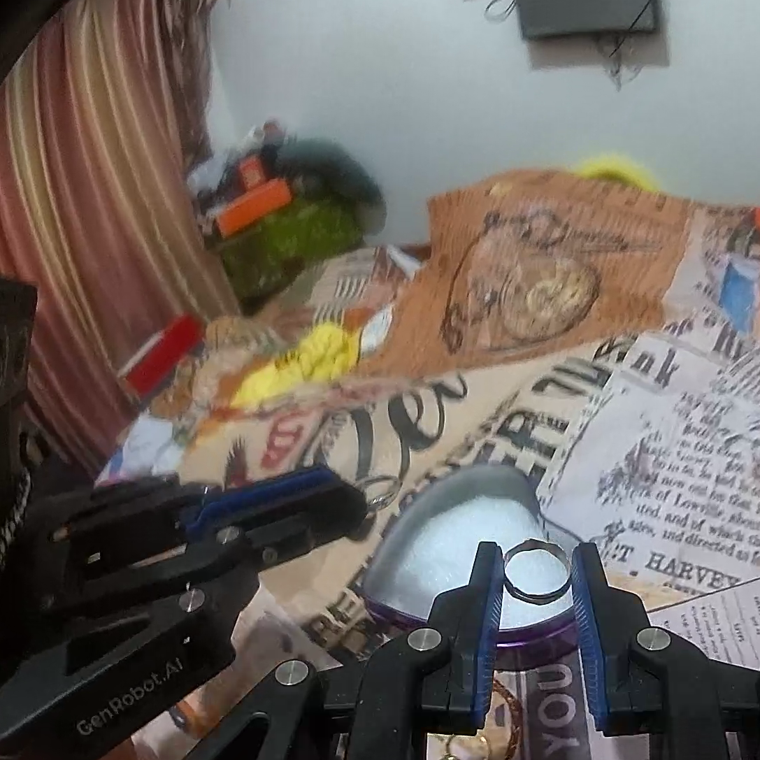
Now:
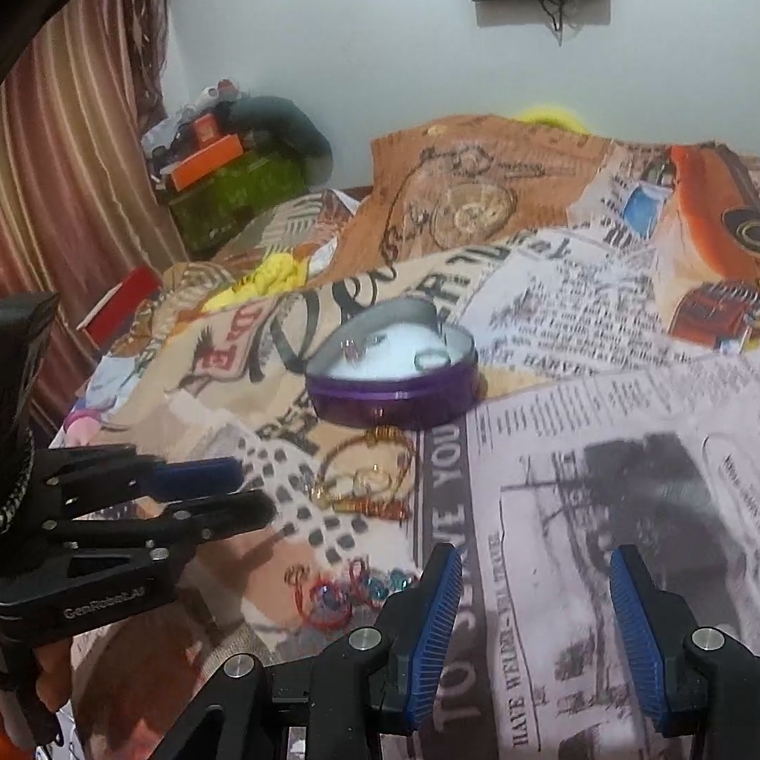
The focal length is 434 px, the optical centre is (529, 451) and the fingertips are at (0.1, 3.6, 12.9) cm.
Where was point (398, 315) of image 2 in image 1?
[481, 486]
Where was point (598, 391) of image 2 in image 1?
[740, 613]
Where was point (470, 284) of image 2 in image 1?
[569, 429]
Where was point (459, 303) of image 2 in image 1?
[556, 457]
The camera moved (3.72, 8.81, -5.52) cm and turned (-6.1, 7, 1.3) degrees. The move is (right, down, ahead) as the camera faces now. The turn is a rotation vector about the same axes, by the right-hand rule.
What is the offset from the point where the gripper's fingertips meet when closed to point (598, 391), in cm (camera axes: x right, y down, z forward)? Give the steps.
In image 1: (740, 613)
Lens distortion: too large to triangulate
Estimated depth: about 24.6 cm
Right of the camera = (x - centre x) * depth / focal length = (598 - 529) * 24.6 / 434 = 3.9 cm
Down from the camera = (y - centre y) * depth / focal length = (391 - 451) * 24.6 / 434 = -3.4 cm
From the fingertips = (right, down, depth) - fingertips = (3.9, -3.4, 24.6) - (0.1, 3.6, 12.9) = (3.8, -7.0, 11.7) cm
Is that point where the fingertips would close? no
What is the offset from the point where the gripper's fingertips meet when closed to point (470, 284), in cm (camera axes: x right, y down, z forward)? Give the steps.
In image 1: (569, 429)
Lens distortion: too large to triangulate
Estimated depth: about 31.6 cm
Right of the camera: about -4.5 cm
Down from the camera: about -12.9 cm
From the fingertips = (right, down, depth) - fingertips = (-4.5, -12.9, 31.6) - (0.1, 3.6, 12.9) = (-4.6, -16.5, 18.7) cm
Is that point where the fingertips would close? no
